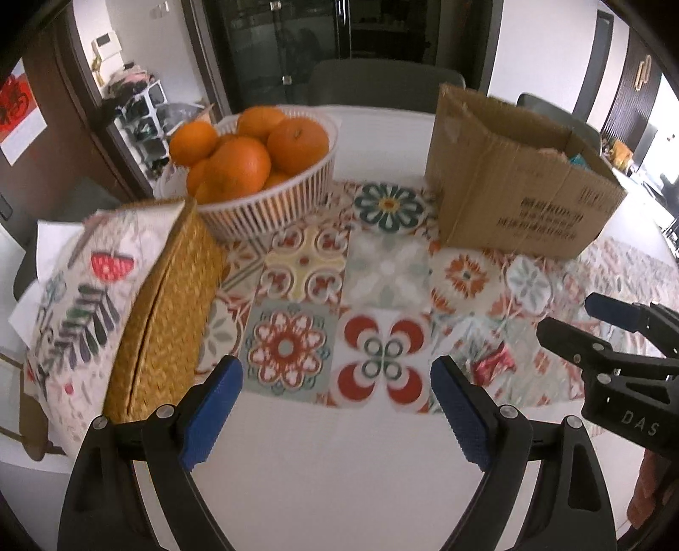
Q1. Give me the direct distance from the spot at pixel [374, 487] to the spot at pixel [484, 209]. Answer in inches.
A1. Estimated: 11in.

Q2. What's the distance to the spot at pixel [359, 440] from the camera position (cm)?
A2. I'd say 20cm.

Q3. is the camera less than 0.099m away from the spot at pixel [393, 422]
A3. nope

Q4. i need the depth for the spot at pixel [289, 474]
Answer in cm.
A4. 19cm from the camera.

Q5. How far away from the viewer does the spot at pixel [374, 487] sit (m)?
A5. Maybe 0.18m.

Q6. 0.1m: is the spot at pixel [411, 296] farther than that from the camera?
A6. yep

